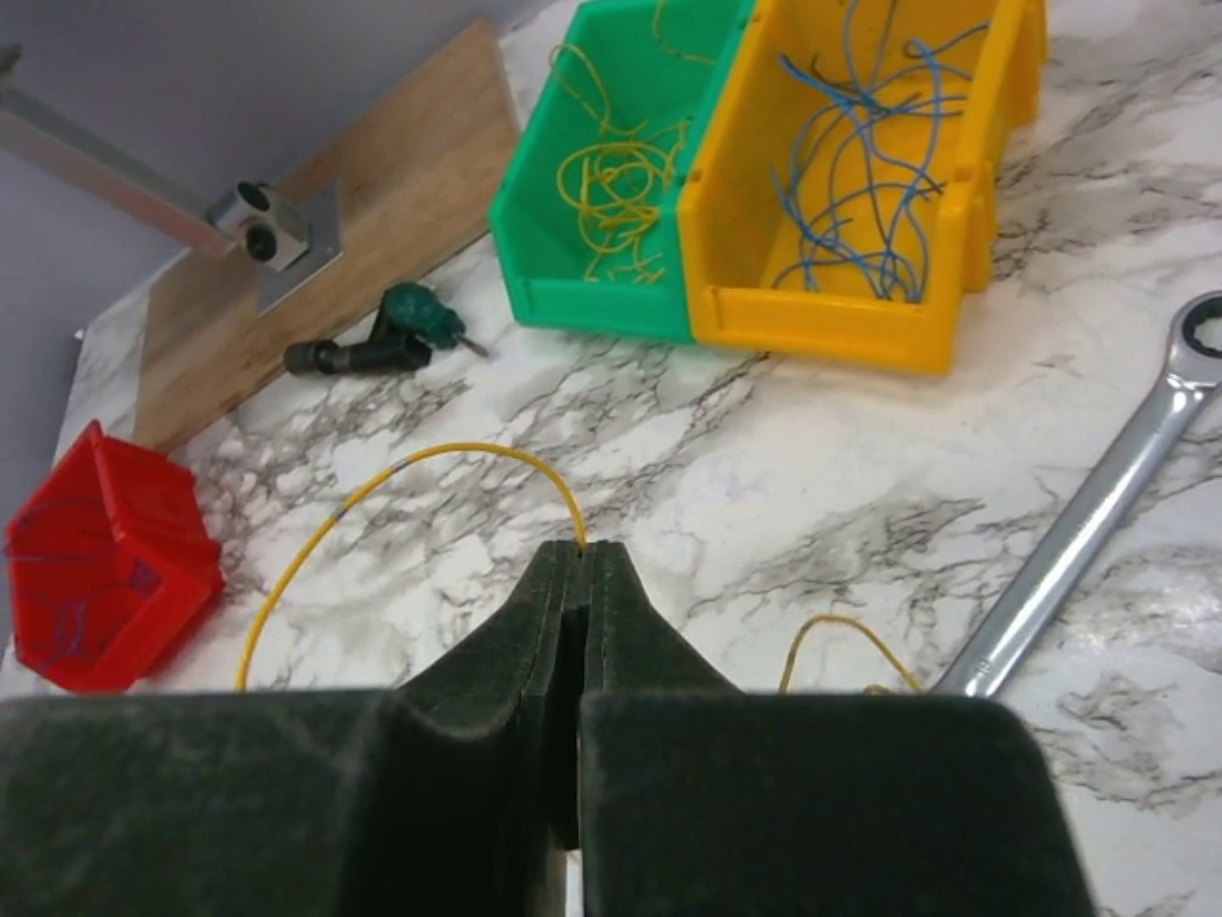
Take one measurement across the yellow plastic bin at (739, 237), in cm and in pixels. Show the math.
Physical size ≈ 12.4 cm
Edge pixels: (700, 149), (993, 188)
Size in pixels = √((993 − 700)² + (188 − 149)²) = 296 px
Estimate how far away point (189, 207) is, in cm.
56.9
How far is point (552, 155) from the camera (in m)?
0.42
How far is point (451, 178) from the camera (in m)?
0.55
